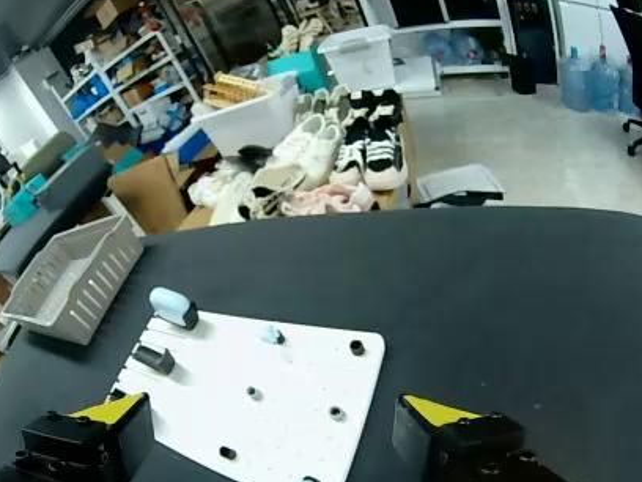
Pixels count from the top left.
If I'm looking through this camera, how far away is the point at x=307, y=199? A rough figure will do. 81 centimeters
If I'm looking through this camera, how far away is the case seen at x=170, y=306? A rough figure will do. 33 centimeters
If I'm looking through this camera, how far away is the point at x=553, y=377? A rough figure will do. 21 centimeters
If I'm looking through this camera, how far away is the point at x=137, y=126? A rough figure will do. 349 centimeters
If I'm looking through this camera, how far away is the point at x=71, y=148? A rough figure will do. 291 centimeters
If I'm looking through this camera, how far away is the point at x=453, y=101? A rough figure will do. 238 centimeters
